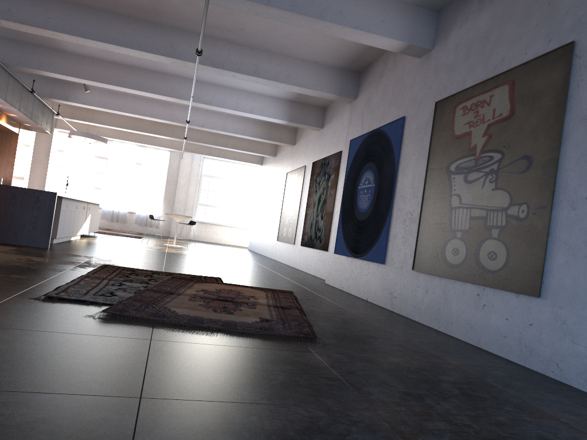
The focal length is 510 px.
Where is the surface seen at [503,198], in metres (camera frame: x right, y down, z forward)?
(1.76, -0.31, 4.75)

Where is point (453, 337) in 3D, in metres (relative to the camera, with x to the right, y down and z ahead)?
(1.41, 1.09, 5.19)

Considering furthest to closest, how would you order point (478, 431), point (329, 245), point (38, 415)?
point (329, 245) → point (478, 431) → point (38, 415)

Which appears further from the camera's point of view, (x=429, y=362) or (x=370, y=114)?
(x=370, y=114)

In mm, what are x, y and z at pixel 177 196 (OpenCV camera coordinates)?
(-6038, -1530, 22254)

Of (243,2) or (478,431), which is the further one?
(243,2)

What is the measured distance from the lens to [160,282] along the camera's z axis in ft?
19.7

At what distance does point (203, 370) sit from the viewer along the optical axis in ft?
9.01

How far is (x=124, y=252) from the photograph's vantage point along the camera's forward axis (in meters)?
10.1

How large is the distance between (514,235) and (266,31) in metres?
5.44

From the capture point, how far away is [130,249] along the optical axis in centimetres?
1116

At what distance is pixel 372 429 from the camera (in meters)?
2.23

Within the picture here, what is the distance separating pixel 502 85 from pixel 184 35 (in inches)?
225

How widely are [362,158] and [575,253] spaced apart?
5097 millimetres

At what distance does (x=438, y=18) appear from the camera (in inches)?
260

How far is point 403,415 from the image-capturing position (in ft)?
8.16

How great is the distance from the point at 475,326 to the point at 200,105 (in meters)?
8.82

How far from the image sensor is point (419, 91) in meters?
6.86

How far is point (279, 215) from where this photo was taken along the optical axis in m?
15.8

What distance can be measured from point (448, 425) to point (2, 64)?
426 inches

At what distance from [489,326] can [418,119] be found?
10.3 ft

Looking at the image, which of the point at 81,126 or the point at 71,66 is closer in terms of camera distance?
the point at 71,66

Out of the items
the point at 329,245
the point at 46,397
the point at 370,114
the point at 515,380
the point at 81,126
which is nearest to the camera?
the point at 46,397
